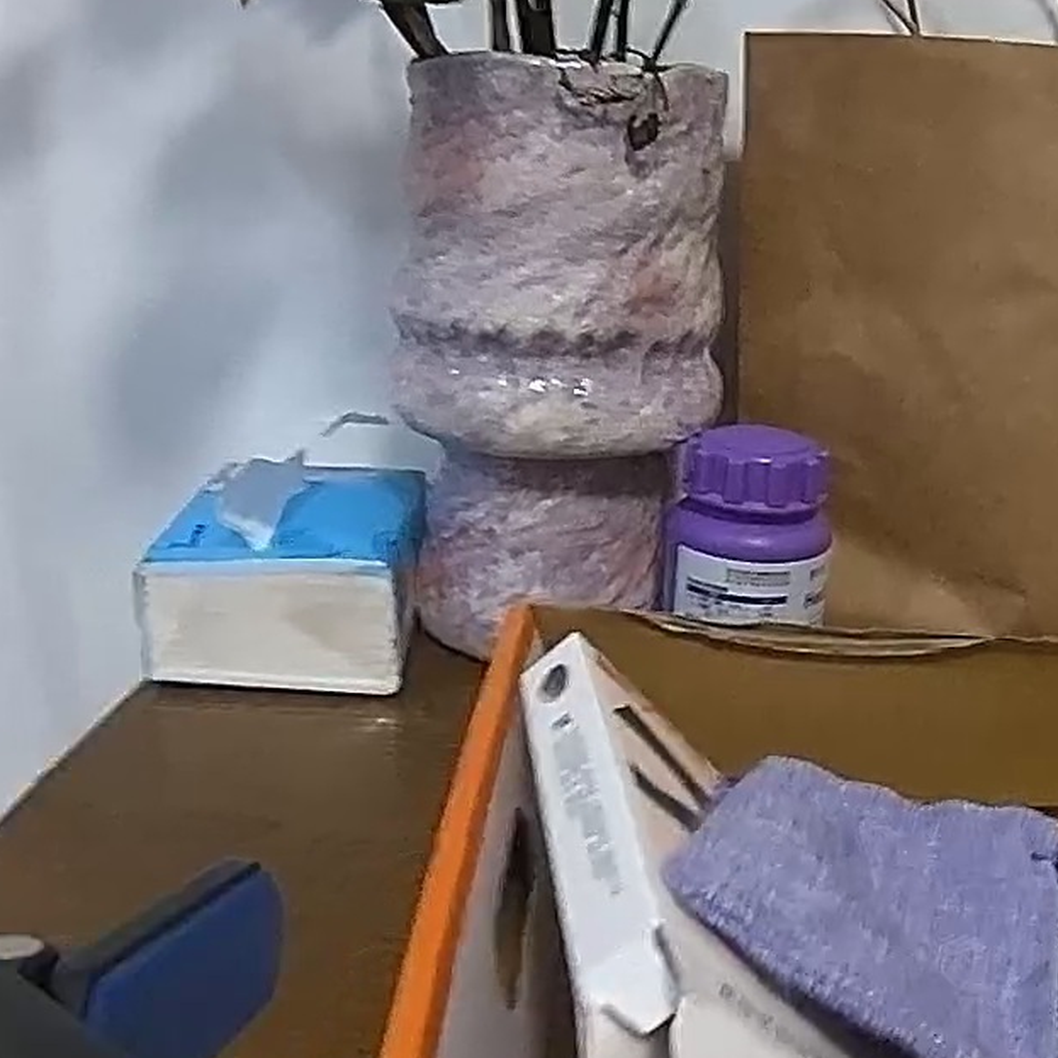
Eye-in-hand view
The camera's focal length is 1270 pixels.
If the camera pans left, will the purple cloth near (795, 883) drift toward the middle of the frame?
no
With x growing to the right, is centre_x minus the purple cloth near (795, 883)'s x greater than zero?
no
